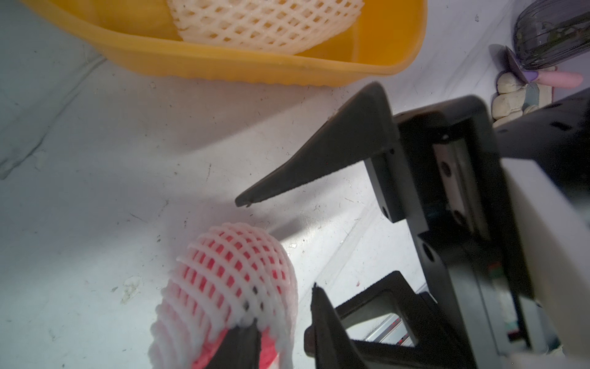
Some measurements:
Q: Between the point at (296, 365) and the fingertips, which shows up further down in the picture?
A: The point at (296, 365) is further down in the picture.
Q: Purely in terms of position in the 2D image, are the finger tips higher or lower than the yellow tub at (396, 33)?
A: In the 2D image, the finger tips appear lower than the yellow tub at (396, 33).
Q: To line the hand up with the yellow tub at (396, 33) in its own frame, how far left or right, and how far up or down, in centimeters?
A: It's 8.9 cm right and 11.3 cm up.
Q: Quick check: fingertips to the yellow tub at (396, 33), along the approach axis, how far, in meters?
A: 0.144 m along the approach axis.
